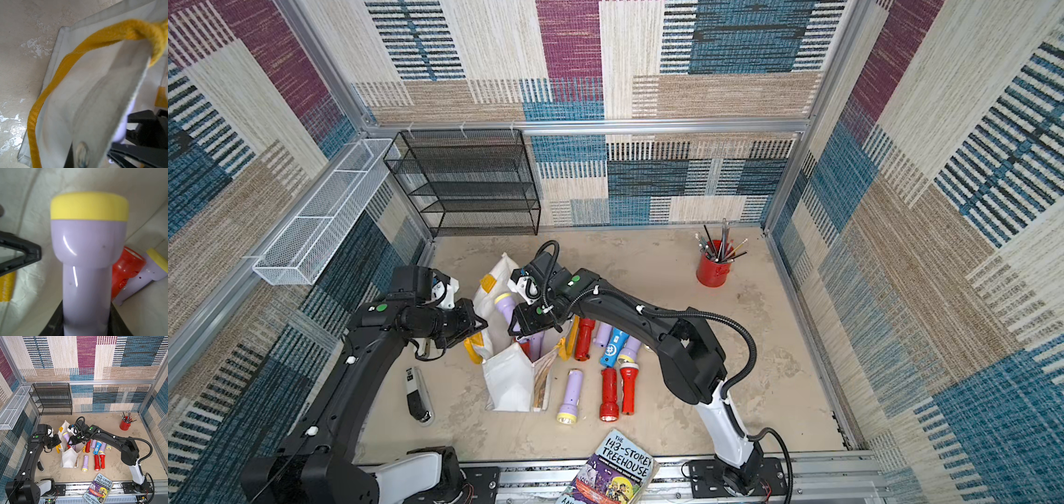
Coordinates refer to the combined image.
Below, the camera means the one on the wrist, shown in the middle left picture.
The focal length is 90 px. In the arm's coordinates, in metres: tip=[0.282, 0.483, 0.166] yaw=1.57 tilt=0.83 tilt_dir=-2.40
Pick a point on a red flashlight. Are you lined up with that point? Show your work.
Red flashlight: pixel (127, 266)
Where the gripper would land, going straight down: (86, 305)
Gap right in the image ~ 0.024 m
Gap up in the image ~ 0.035 m
Image right, in the arm's axes = (cos(yaw), sin(yaw)) = (cos(1.57), sin(1.57)) = (0.001, 1.000)
Image up, in the arm's axes = (-sin(yaw), cos(yaw)) = (-1.000, 0.001)
Move = gap right * image right + gap up * image up = 0.024 * (0.001, 1.000) + 0.035 * (-1.000, 0.001) = (-0.035, 0.024) m
Target = tip + move = (0.282, 0.483) + (-0.035, 0.024) = (0.247, 0.507) m
Length of the move = sqrt((-0.035)**2 + 0.024**2) = 0.042 m
Lined up (within 0.02 m)? 0.042 >= 0.02, so no
